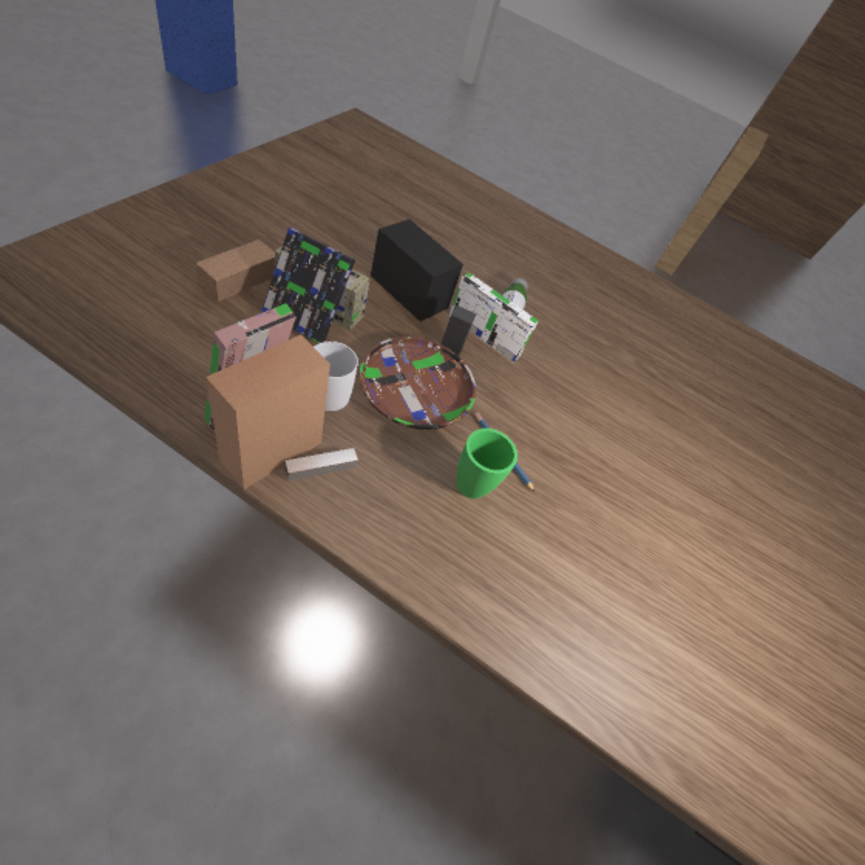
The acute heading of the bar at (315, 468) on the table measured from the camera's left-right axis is 21°.
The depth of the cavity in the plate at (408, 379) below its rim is 1.9 cm.
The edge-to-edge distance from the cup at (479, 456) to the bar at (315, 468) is 12.4 cm.
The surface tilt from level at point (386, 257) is 90°.
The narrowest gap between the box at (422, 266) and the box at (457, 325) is 5.4 cm.
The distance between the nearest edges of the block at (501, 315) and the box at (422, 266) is 1.1 cm.
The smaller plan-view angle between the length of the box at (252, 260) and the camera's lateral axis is 49°.
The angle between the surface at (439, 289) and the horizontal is 90°.
